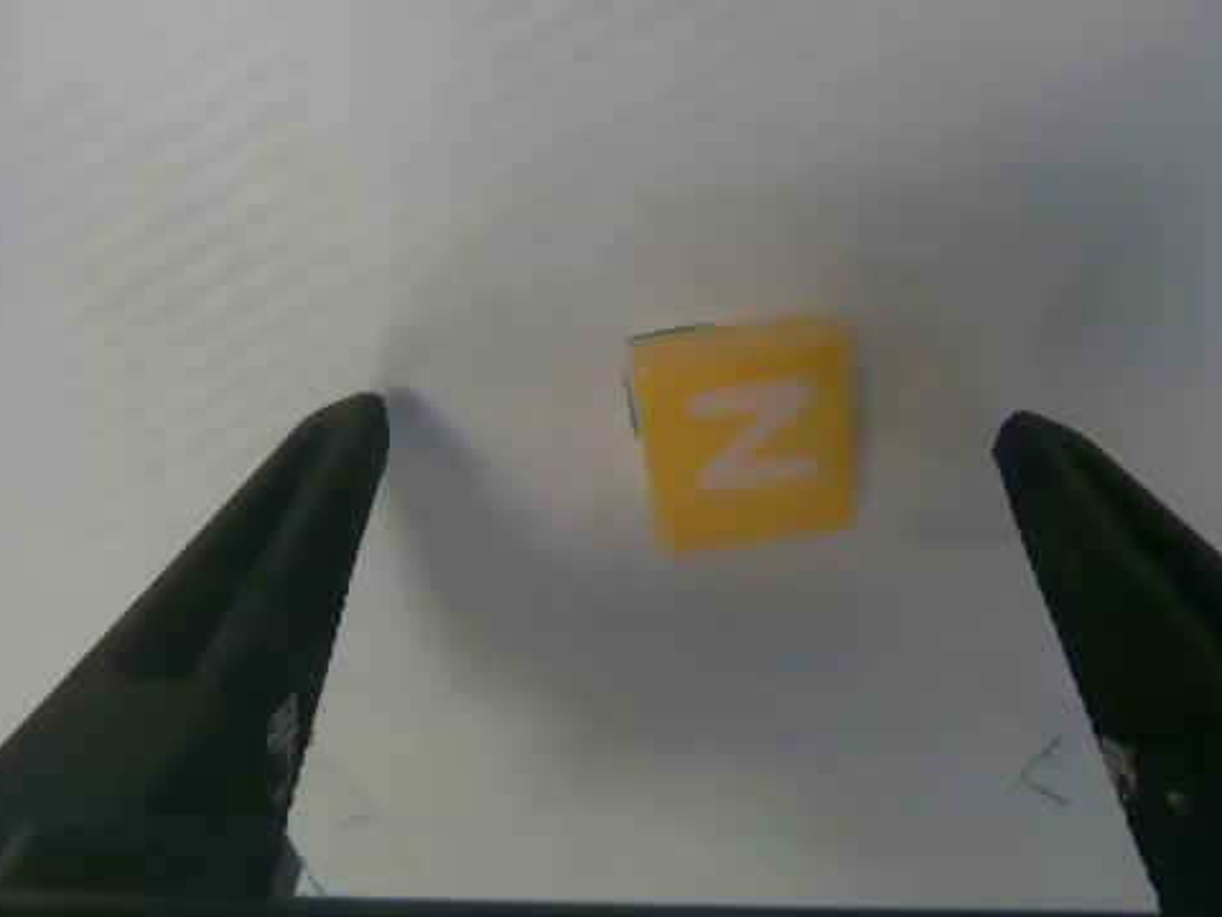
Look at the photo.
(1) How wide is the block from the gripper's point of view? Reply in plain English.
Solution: The width across the block works out to 2.9 cm.
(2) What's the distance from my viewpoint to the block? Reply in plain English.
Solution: The block appears at a camera distance of 11.3 cm.
